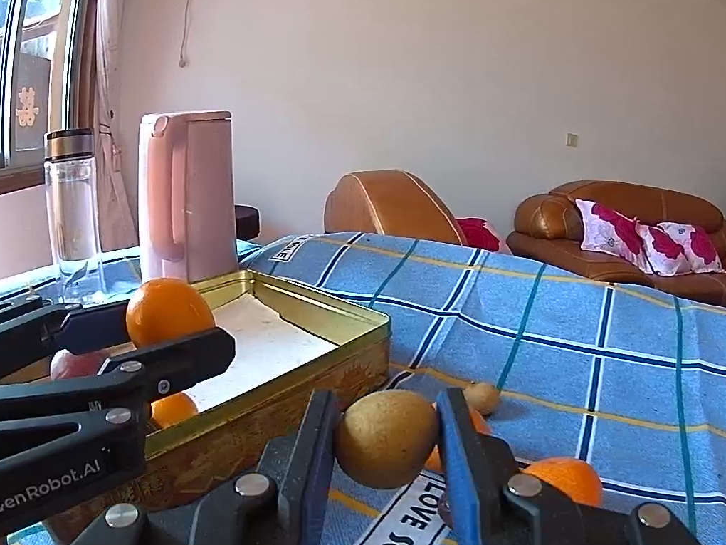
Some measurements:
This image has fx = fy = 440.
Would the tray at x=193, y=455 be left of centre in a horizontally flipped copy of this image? No.
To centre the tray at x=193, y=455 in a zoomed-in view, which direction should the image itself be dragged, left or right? Right.
